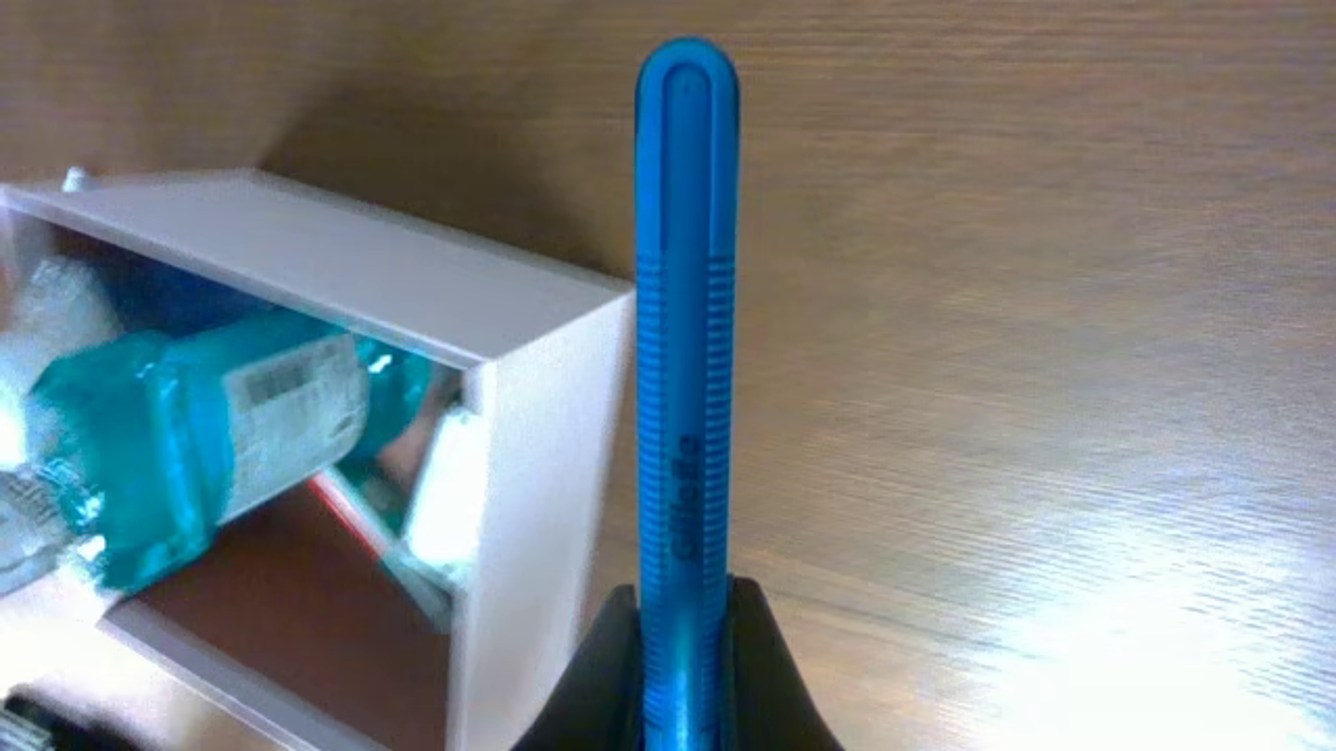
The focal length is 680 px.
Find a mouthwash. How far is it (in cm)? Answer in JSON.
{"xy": [182, 426], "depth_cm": 19.2}
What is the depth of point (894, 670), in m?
0.260
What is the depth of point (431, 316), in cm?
18.8
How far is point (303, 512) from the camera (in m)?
0.356
